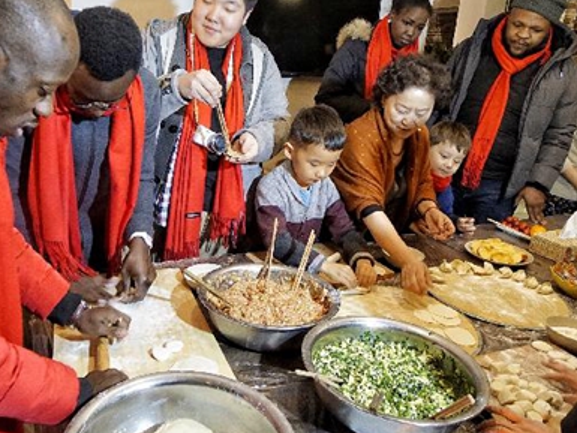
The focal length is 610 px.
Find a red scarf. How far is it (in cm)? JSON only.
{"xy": [198, 165], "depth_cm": 211.0}
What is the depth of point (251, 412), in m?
1.057
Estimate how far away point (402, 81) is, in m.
2.039
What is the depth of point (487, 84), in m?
2.705
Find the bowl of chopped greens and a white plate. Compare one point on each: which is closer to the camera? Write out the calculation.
Bowl of chopped greens: at (393, 378), depth ≈ 122.4 cm
White plate: at (495, 261), depth ≈ 193.0 cm
Compare the depths: 122.4 < 193.0
Answer: bowl of chopped greens
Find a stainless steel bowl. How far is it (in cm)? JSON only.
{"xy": [385, 421], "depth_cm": 106.5}
